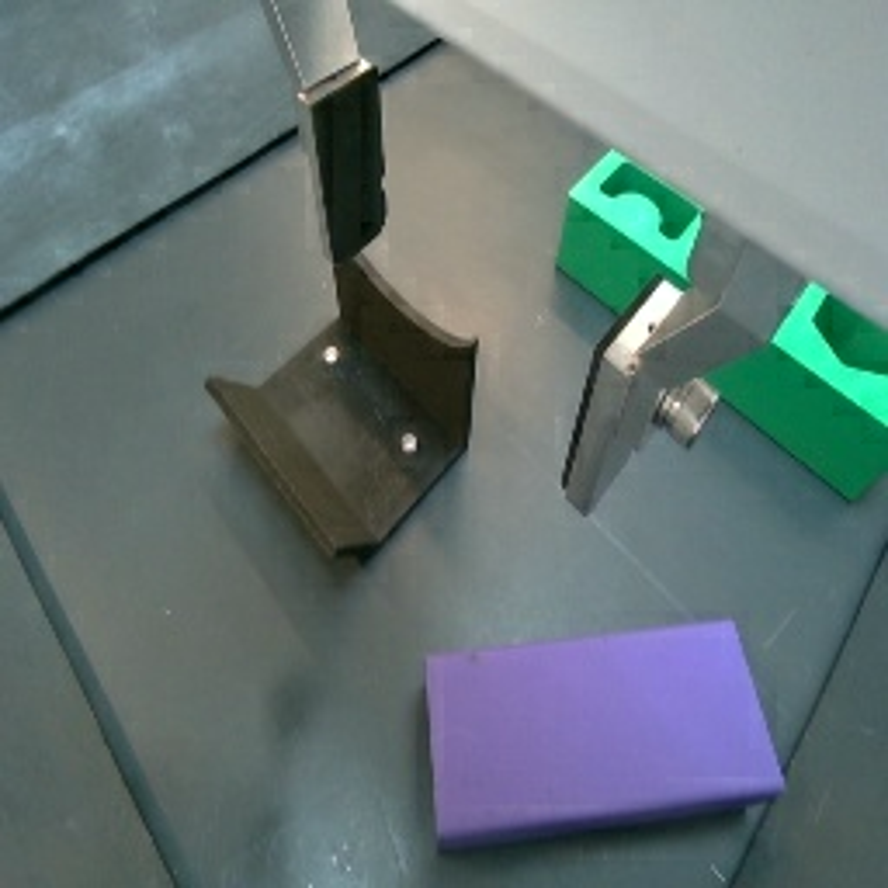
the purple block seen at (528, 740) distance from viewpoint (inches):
9
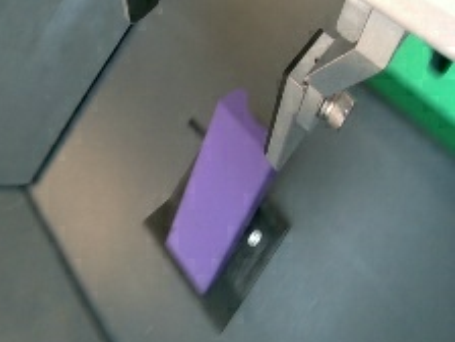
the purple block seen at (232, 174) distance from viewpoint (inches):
10
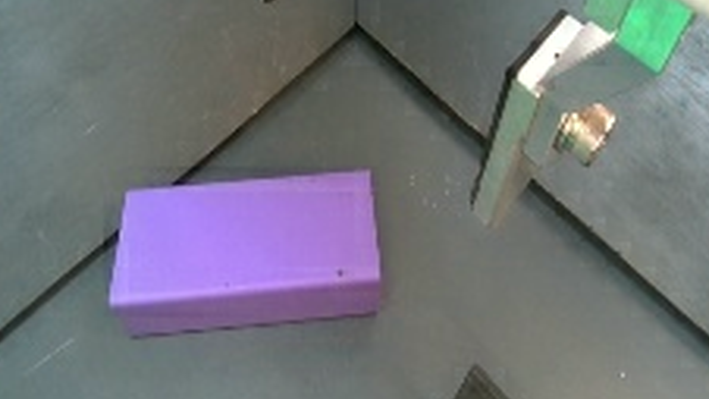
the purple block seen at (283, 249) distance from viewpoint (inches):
11
